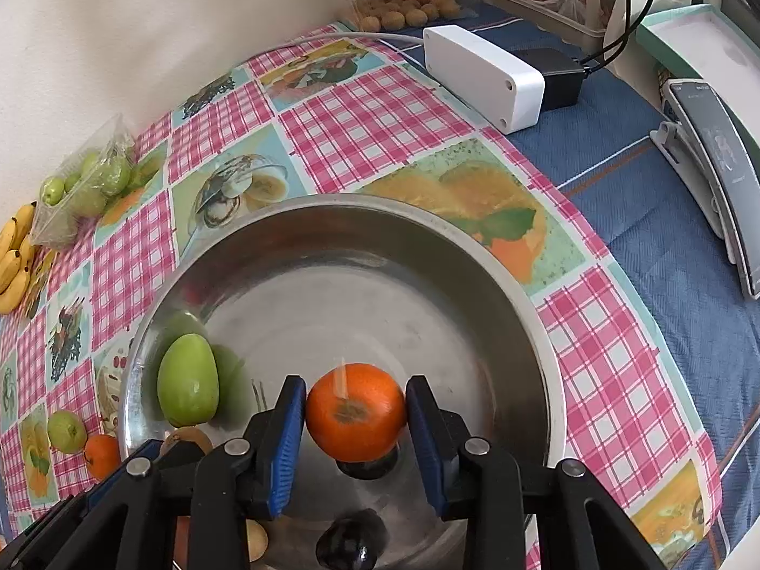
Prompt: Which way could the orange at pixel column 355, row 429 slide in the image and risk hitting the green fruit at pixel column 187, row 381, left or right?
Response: left

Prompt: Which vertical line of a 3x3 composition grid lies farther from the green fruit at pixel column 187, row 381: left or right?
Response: right

